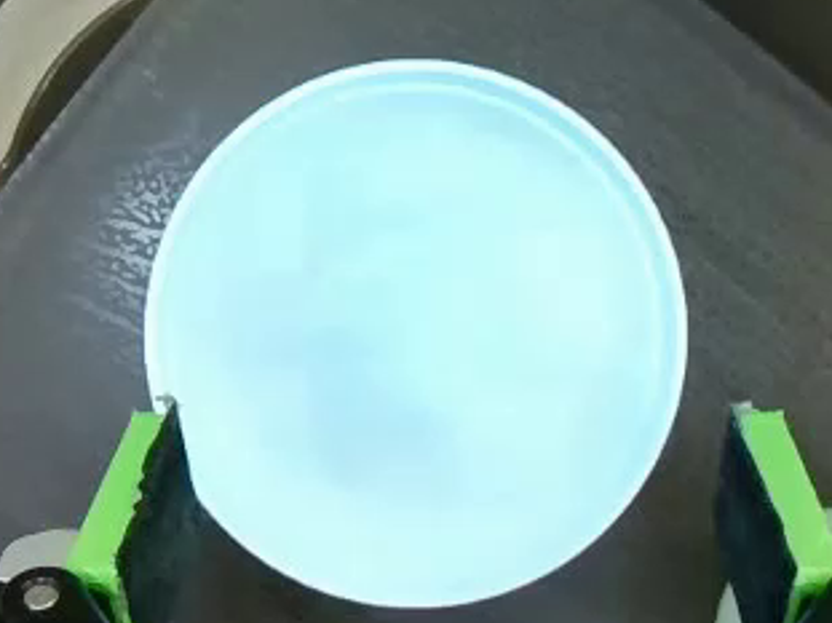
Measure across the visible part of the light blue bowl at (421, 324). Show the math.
Physical span: about 11.3 cm
Opposite edges: (308, 84), (531, 582)
Span in pixels = sqrt((531 - 308)^2 + (582 - 84)^2) = 546 px
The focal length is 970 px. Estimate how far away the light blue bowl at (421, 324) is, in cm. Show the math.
Distance from the camera = focal length * physical span / span in pixels = 970 * 11.3 / 546 = 20.1 cm
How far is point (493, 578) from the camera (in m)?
0.188
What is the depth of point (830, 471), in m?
0.255
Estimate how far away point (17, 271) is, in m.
0.236
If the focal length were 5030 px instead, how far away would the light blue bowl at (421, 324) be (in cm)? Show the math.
Distance from the camera = focal length * physical span / span in pixels = 5030 * 11.3 / 546 = 104.1 cm
